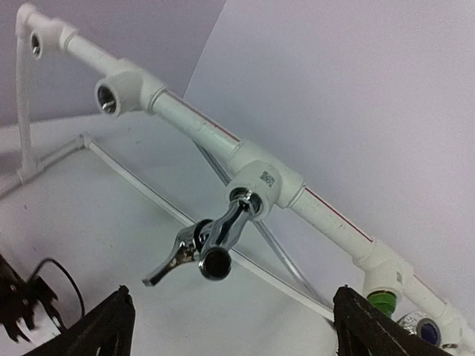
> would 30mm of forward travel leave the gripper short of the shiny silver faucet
Yes.
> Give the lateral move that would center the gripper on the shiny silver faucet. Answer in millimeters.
left: 21
